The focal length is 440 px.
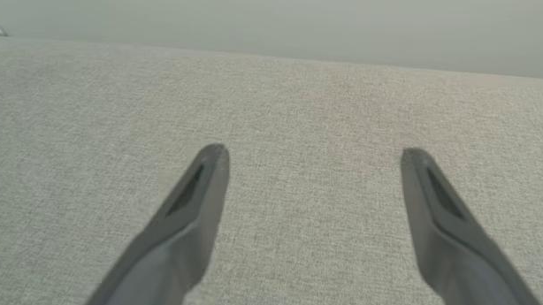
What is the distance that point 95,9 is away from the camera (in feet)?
2.42

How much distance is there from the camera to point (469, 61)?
2.067ft

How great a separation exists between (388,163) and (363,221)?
0.06 meters

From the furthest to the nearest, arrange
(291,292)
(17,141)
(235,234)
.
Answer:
(17,141) > (235,234) > (291,292)

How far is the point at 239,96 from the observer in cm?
38.7

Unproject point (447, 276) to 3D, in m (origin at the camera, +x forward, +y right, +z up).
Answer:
(0.079, 0.032, -0.023)

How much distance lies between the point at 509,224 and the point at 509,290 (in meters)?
0.23

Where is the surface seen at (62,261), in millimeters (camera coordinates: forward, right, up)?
(261, -120, -62)

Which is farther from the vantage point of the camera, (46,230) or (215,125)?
(215,125)

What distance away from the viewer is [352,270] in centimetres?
24.9

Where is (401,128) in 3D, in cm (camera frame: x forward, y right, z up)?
(34.8, 10.7, 1.9)

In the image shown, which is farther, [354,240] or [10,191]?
[10,191]

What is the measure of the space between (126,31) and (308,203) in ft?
1.95

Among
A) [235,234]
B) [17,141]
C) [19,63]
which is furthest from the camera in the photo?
[19,63]

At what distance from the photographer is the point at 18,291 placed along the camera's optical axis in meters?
0.25

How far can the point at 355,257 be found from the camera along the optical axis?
25.4cm

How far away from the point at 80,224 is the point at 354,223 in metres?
0.17

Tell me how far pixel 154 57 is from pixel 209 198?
0.40 meters

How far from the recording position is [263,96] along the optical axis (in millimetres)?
387

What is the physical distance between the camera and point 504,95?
0.40 metres

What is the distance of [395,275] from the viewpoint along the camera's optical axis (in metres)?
0.24

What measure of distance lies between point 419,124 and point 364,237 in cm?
13.3

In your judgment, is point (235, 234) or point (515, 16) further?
point (515, 16)
